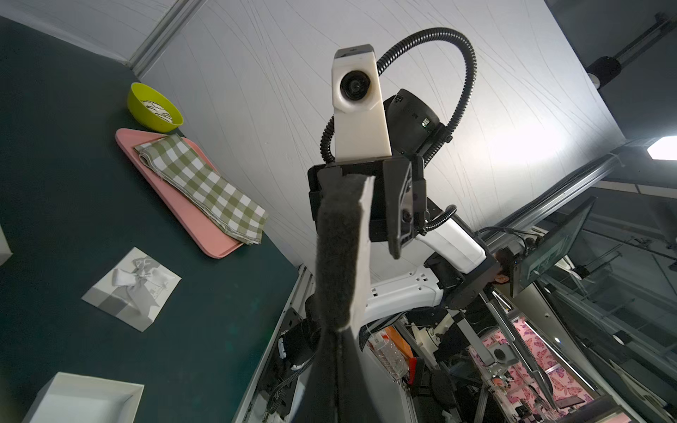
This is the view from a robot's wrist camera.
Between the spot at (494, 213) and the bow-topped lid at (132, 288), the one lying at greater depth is the spot at (494, 213).
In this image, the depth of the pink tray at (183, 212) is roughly 18 inches.
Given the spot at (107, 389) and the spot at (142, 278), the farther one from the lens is the spot at (142, 278).
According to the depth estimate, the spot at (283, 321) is 20 inches from the camera.
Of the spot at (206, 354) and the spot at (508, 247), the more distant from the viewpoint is the spot at (508, 247).
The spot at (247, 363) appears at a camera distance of 15 inches.
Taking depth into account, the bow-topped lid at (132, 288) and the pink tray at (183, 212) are 8 inches apart.
